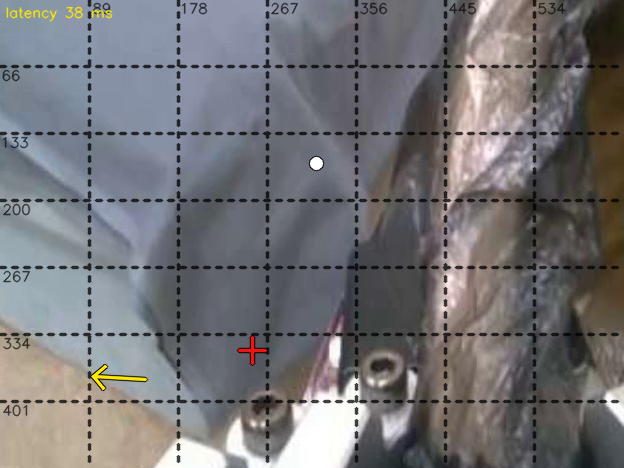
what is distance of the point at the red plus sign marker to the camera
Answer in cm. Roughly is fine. It's roughly 40 centimetres from the lens.
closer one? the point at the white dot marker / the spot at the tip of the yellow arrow I'd say the point at the white dot marker.
